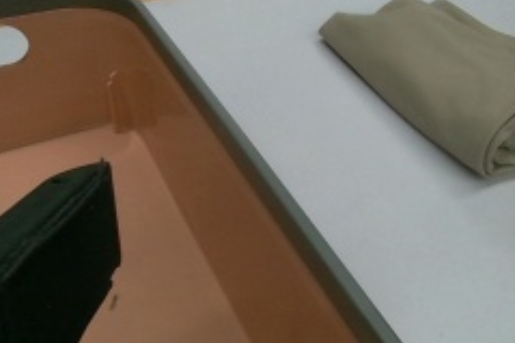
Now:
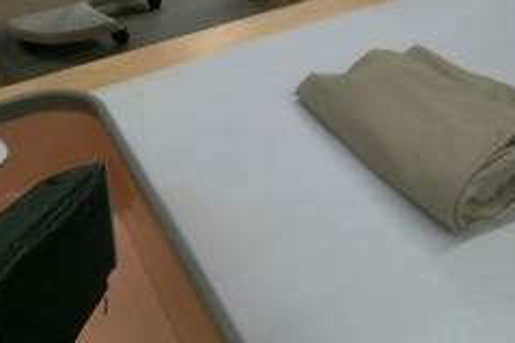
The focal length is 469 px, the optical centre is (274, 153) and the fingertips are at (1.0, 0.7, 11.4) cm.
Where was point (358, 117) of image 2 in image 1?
[388, 57]
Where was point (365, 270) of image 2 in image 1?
[391, 205]
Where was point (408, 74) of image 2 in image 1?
[437, 21]
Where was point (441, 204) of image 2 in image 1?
[471, 147]
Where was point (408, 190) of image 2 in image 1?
[434, 133]
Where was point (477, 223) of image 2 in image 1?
[503, 169]
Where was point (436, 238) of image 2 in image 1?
[462, 181]
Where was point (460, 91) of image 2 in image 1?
[487, 44]
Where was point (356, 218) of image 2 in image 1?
[381, 157]
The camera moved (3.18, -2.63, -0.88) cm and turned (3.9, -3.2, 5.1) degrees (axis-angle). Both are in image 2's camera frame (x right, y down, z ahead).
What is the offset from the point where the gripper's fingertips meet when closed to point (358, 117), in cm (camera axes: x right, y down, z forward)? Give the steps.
Match in image 1: (388, 57)
Lens distortion: small
Corrected for the turn = (388, 57) rotated by (-3.9, 3.2, -5.1) degrees = (407, 78)
Shift in x = 407 - 358 = 49 px
Pixels from centre = 407 - 274 = 133 px
Depth = (focal length * move right - pixels from centre * move ahead) / shift = (469 * 3.18 - 133 * (-0.88)) / 49 = (1491.42 - (-117.04)) / 49 = 1608.46 / 49 = 32.8 cm
Right of the camera = (x - centre x) * depth / focal length = (358 - 274) * 32.8 / 469 = 5.9 cm
Down from the camera = (y - centre y) * depth / focal length = (117 - 153) * 32.8 / 469 = -2.5 cm
From the fingertips = (right, down, depth) - fingertips = (5.9, -2.5, 32.8) - (1.0, 0.7, 11.4) = (4.9, -3.2, 21.4) cm
Between the fingers? no
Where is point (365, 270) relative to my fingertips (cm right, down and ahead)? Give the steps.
Match in image 1: (391, 205)
Lens distortion: small
Corrected for the turn = (391, 205) rotated by (-3.9, 3.2, -5.1) degrees = (426, 227)
Shift in x = 426 - 365 = 61 px
Pixels from centre = 426 - 274 = 152 px
Depth = (focal length * move right - pixels from centre * move ahead) / shift = (469 * 3.18 - 152 * (-0.88)) / 61 = (1491.42 - (-133.76)) / 61 = 1625.18 / 61 = 26.6 cm
Right of the camera = (x - centre x) * depth / focal length = (365 - 274) * 26.6 / 469 = 5.2 cm
Down from the camera = (y - centre y) * depth / focal length = (270 - 153) * 26.6 / 469 = 6.6 cm
From the fingertips = (right, down, depth) - fingertips = (5.2, 6.6, 26.6) - (1.0, 0.7, 11.4) = (4.2, 5.9, 15.2) cm
Between the fingers? no
